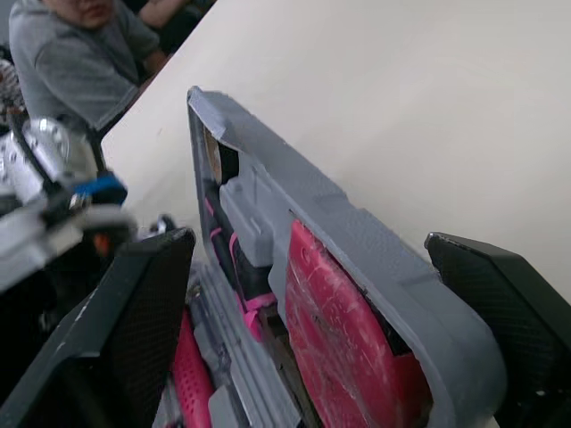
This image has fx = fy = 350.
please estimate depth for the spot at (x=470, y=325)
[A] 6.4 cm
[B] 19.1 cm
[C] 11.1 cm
[A]
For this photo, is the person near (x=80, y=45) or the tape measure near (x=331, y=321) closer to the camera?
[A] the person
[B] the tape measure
[B]
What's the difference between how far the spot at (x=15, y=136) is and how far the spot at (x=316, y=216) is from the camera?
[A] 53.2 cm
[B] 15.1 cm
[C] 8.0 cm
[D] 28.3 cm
[B]
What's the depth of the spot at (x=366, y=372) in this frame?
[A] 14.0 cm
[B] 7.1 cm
[B]
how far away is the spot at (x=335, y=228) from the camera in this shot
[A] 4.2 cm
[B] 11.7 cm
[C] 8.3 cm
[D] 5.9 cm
[C]
